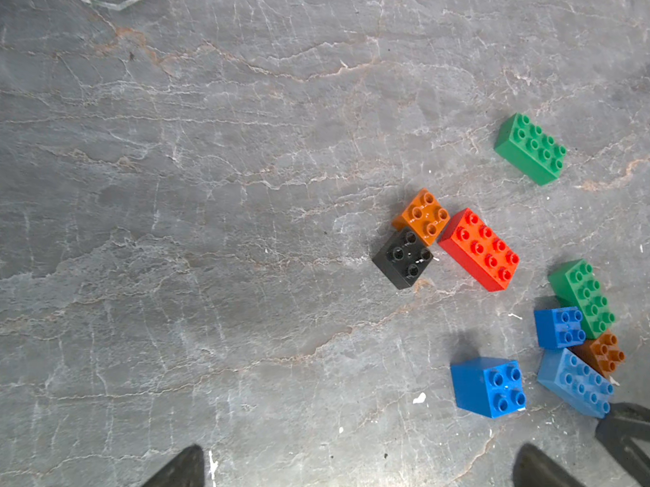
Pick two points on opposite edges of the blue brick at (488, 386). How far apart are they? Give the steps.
Actual span: about 4.9 cm
Edges: (455, 393), (521, 381)
Span in the image = sqrt((521 - 455)^2 + (393 - 381)^2) = 67 px
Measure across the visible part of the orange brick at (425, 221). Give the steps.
Actual span: about 3.1 cm
Edges: (408, 206), (439, 234)
Span in the image = sqrt((439 - 408)^2 + (234 - 206)^2) = 42 px
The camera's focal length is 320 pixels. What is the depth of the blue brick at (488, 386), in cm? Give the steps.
Depth = focal length * actual span / span in the image = 320 * 4.9 / 67 = 23.4 cm
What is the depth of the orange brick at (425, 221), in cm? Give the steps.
Depth = focal length * actual span / span in the image = 320 * 3.1 / 42 = 23.6 cm
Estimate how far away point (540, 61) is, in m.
0.35
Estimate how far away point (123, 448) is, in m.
0.18
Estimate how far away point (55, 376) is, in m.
0.17
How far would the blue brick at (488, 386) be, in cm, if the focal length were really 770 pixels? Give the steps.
Depth = focal length * actual span / span in the image = 770 * 4.9 / 67 = 56.3 cm
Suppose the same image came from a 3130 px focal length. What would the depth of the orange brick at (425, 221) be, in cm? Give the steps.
Depth = focal length * actual span / span in the image = 3130 * 3.1 / 42 = 231.0 cm
